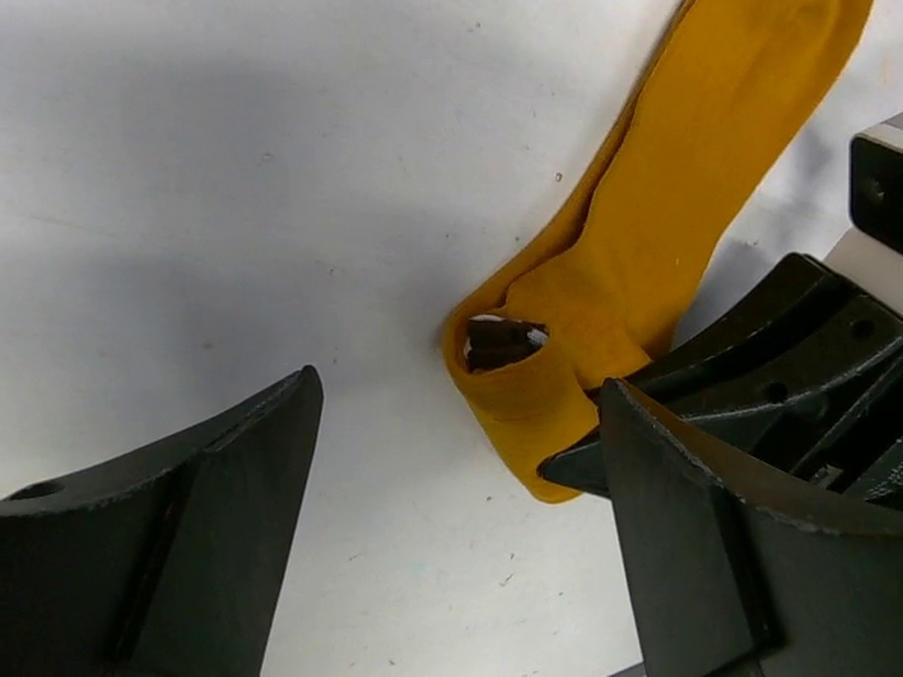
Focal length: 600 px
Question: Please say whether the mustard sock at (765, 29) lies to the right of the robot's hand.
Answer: Yep.

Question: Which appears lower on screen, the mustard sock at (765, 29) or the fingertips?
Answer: The fingertips.

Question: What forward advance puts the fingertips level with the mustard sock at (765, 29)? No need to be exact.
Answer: 12 cm.

